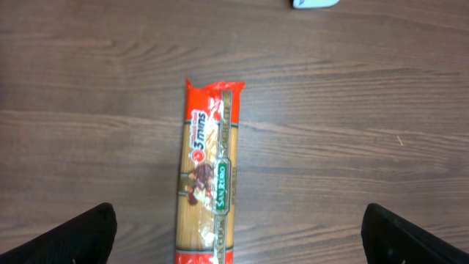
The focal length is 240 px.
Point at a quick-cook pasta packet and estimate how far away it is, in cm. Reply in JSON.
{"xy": [207, 180], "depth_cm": 33.8}
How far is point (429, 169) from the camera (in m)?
0.422
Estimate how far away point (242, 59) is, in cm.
40.1
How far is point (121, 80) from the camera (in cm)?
37.2
